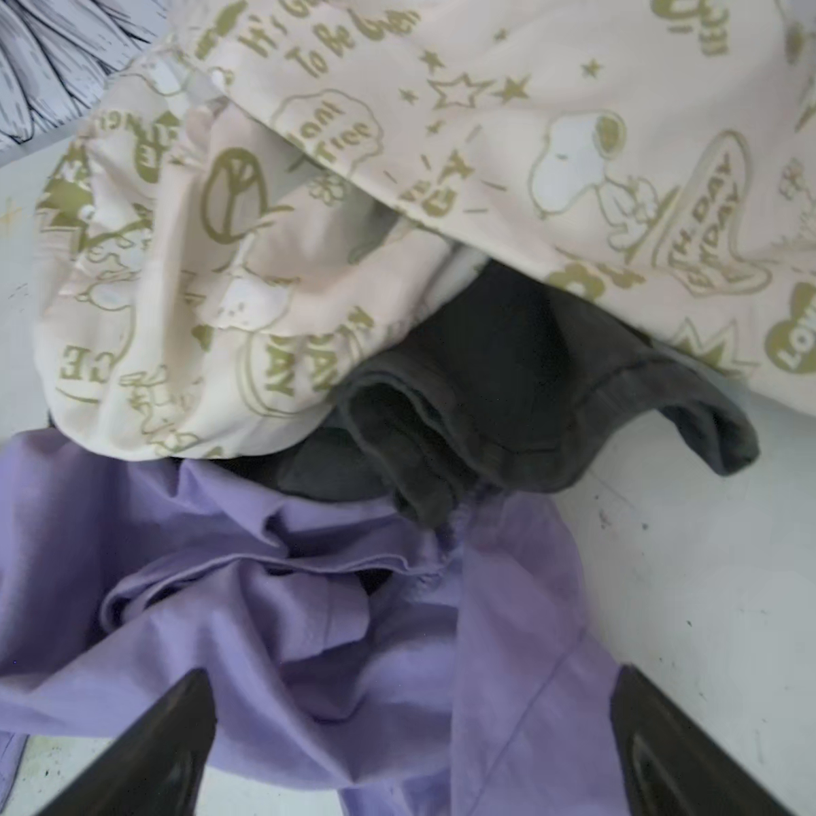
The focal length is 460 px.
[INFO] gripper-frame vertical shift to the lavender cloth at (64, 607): down 4.8 cm
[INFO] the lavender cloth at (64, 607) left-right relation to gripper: left
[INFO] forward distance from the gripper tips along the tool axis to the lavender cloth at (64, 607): 6.8 cm
